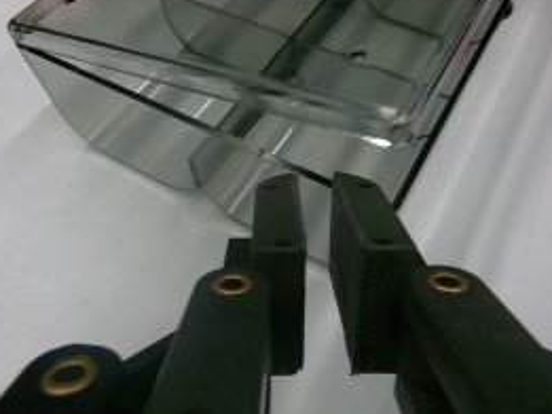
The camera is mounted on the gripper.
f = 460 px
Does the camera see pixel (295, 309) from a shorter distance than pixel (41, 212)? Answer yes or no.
Yes
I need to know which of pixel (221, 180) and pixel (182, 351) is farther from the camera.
Pixel (221, 180)
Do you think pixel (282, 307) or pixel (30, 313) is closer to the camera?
Pixel (282, 307)
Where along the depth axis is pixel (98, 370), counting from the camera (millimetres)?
60 mm
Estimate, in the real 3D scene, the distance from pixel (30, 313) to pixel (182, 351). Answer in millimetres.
102 mm
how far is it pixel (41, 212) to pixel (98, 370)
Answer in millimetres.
117 mm
